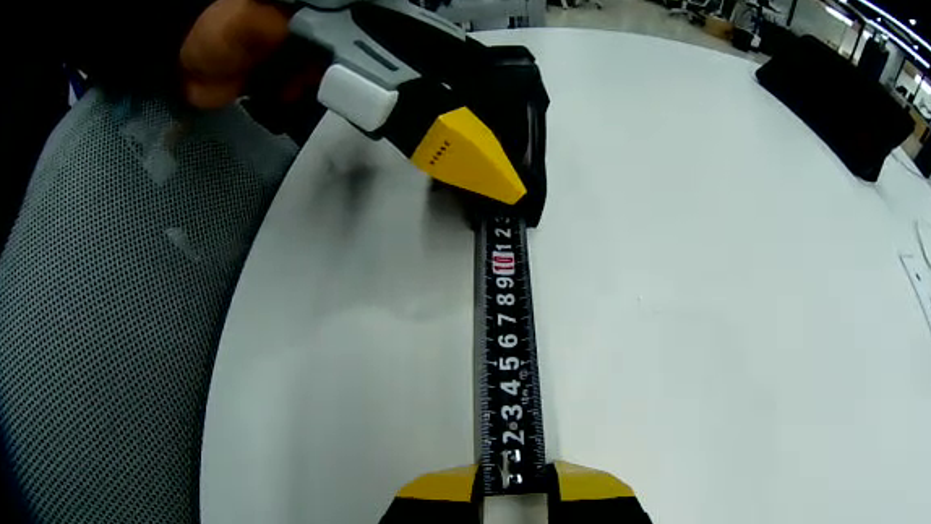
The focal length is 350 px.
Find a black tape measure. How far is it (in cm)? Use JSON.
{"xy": [511, 440], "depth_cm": 11.8}
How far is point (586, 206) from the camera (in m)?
0.190
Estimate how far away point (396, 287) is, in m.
0.170
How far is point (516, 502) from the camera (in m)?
0.117
